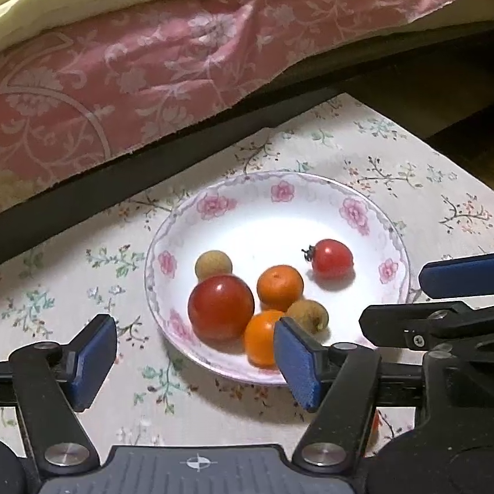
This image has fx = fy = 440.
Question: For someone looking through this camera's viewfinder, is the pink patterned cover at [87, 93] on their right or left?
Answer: left

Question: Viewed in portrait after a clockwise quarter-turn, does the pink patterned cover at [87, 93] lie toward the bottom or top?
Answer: top

